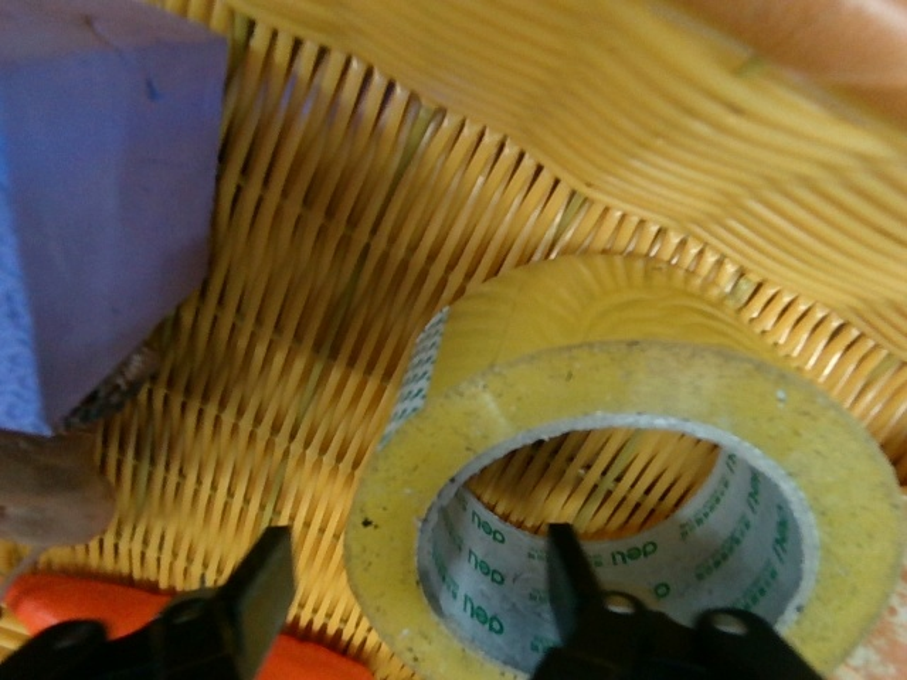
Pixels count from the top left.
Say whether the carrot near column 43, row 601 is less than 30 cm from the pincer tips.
yep
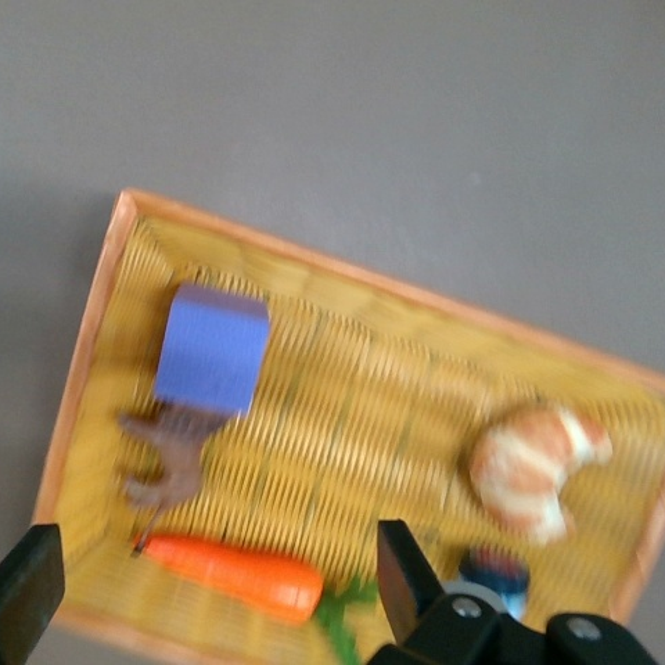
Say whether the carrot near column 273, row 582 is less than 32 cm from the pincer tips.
yep
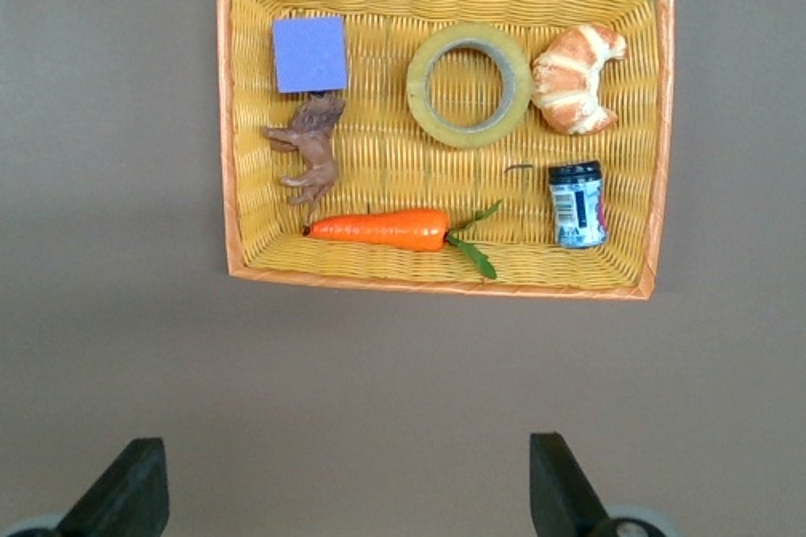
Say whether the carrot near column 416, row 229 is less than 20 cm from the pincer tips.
nope
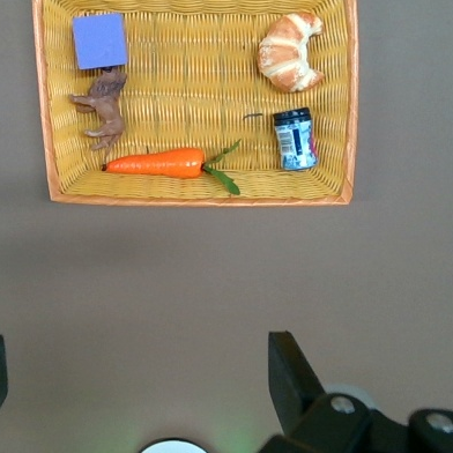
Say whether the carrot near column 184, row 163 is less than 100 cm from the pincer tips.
yep
